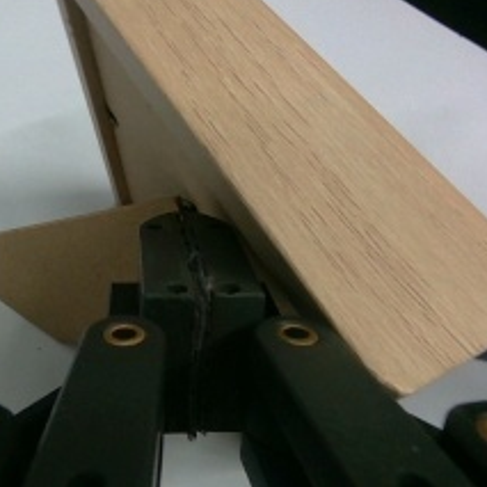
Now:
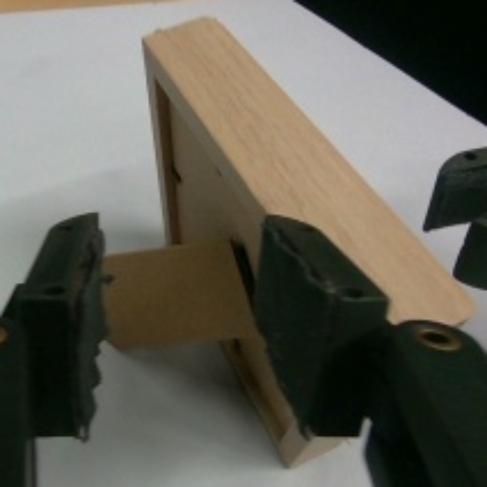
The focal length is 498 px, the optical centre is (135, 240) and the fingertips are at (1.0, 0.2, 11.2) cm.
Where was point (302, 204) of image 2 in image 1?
[268, 138]
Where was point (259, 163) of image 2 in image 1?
[201, 81]
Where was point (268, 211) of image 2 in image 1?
[216, 154]
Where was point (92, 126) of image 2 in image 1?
[29, 67]
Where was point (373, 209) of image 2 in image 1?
[378, 137]
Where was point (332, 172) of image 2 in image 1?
[313, 93]
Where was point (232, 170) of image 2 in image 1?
[163, 98]
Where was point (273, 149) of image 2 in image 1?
[221, 60]
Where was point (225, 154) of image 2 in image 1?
[152, 74]
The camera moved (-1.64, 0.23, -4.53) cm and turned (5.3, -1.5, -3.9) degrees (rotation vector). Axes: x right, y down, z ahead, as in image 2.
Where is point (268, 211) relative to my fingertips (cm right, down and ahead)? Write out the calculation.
Same point in image 1: (216, 154)
Lens distortion: small
Corrected for the turn = (216, 154) rotated by (-5.3, 1.5, 3.9) degrees = (233, 207)
Parallax in x = 233 - 268 = -35 px
Pixels from centre = 233 - 135 = 98 px
Depth = (focal length · move right - pixels from centre · move ahead) / parallax = (498 · (-1.64) - 98 · (-4.53)) / (-35) = (-816.72 - (-443.94)) / (-35) = -372.78 / (-35) = 10.7 cm
Right of the camera = (x - centre x) · depth / focal length = (268 - 135) · 10.7 / 498 = 2.9 cm
Down from the camera = (y - centre y) · depth / focal length = (211 - 240) · 10.7 / 498 = -0.6 cm
From the fingertips = (right, down, depth) - fingertips = (2.9, -0.6, 10.7) - (1.0, 0.2, 11.2) = (1.9, -0.8, -0.5) cm
Would the fingertips close on that exact spot? yes
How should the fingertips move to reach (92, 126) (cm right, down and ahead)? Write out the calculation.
Same point in image 1: (29, 67)
Lens distortion: small
Corrected for the turn = (29, 67) rotated by (-5.3, 1.5, 3.9) degrees = (55, 112)
Parallax in x = 55 - 92 = -37 px
Pixels from centre = 55 - 135 = -80 px
Depth = (focal length · move right - pixels from centre · move ahead) / parallax = (498 · (-1.64) - (-80) · (-4.53)) / (-37) = (-816.72 - 362.4) / (-37) = -1179.12 / (-37) = 31.9 cm
Right of the camera = (x - centre x) · depth / focal length = (92 - 135) · 31.9 / 498 = -2.8 cm
Down from the camera = (y - centre y) · depth / focal length = (126 - 240) · 31.9 / 498 = -7.3 cm
From the fingertips = (right, down, depth) - fingertips = (-2.8, -7.3, 31.9) - (1.0, 0.2, 11.2) = (-3.8, -7.5, 20.7) cm
Would the fingertips close on that exact spot? no
